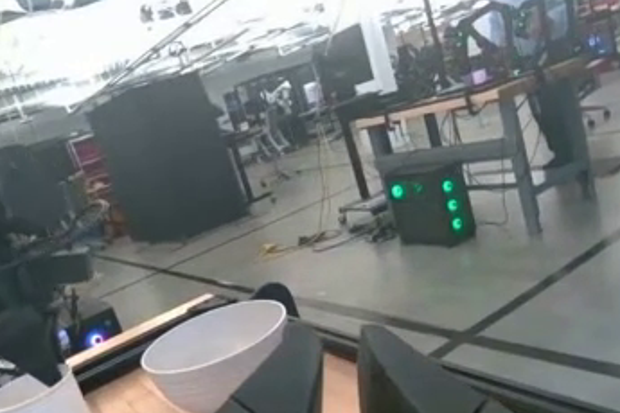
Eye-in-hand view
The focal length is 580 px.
[INFO] finger alignment to the white bowl at (194, 379) (cm; count right and down as positive): [-9.0, 22.0]
